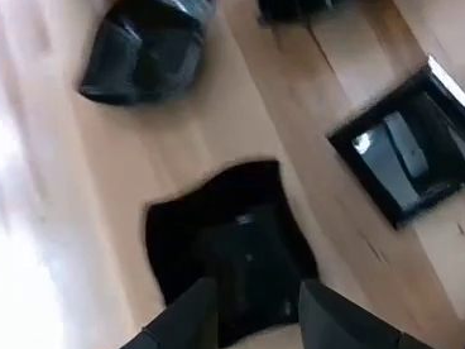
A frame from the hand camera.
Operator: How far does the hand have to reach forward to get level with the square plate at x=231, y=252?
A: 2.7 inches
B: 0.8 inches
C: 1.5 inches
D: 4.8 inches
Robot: D: 4.8 inches
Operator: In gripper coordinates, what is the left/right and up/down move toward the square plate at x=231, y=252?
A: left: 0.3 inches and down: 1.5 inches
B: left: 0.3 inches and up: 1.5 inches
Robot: A: left: 0.3 inches and down: 1.5 inches
